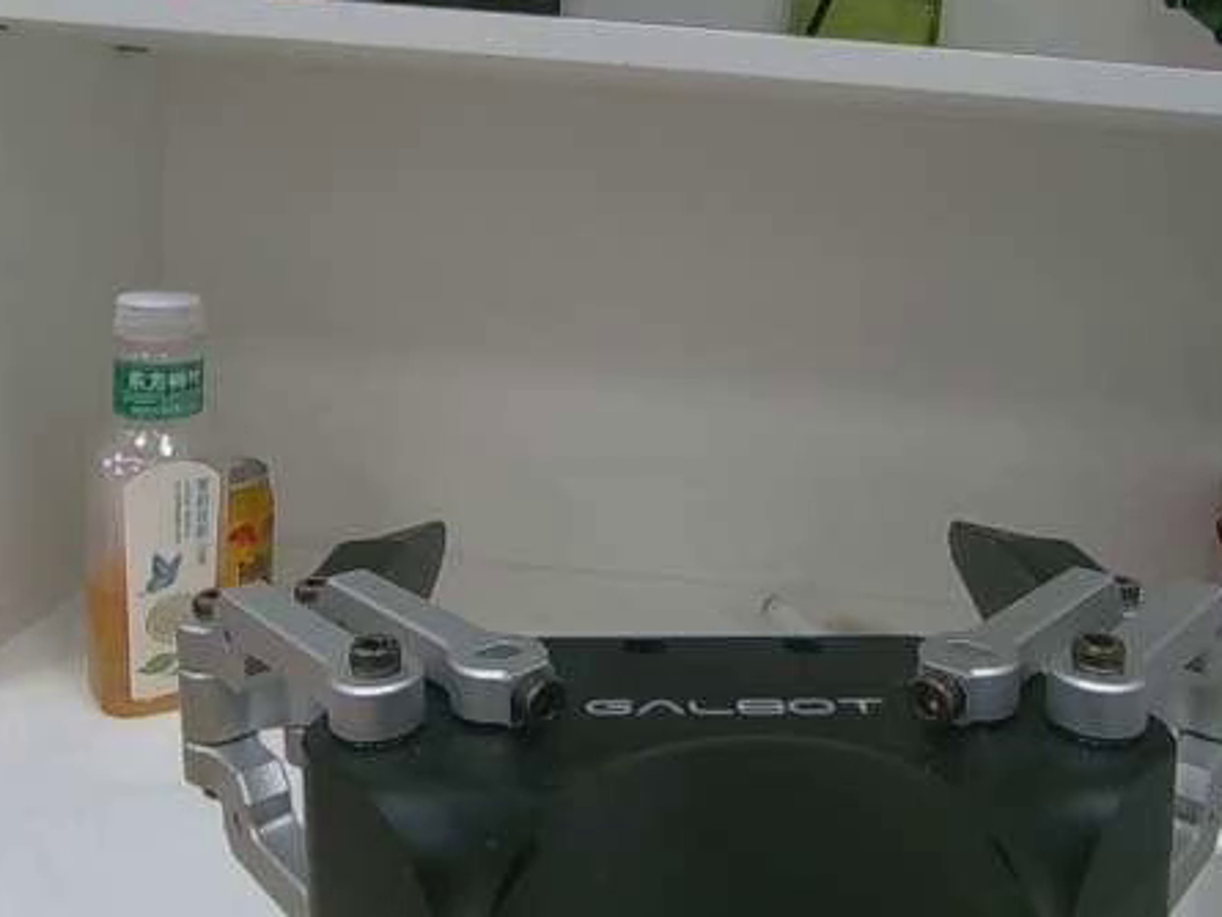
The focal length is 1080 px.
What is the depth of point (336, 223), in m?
0.709
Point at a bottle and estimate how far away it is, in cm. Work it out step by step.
Position in the image: (155, 492)
Opposite edges: (155, 292), (155, 712)
Span in the image = 712 − 292 = 420 px
True span ≈ 20.4 cm
Depth = focal length × true span ÷ span in the image = 1080 × 20.4 ÷ 420 = 52.5 cm
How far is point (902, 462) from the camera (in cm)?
71.9
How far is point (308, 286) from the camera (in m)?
0.716
